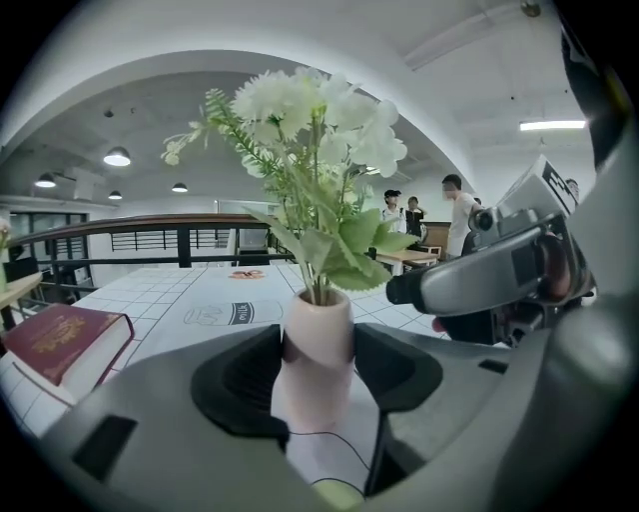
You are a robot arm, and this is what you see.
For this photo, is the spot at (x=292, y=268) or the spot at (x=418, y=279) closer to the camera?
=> I'd say the spot at (x=418, y=279).
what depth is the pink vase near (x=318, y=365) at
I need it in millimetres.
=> I'd say 83 millimetres.
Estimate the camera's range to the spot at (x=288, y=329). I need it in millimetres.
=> 89 millimetres from the camera.
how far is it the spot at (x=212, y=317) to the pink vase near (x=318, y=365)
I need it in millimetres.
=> ~265 millimetres
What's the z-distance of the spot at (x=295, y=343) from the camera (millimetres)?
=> 84 millimetres or so.
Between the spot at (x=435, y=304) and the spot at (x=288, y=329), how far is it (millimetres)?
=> That's roughly 86 millimetres.
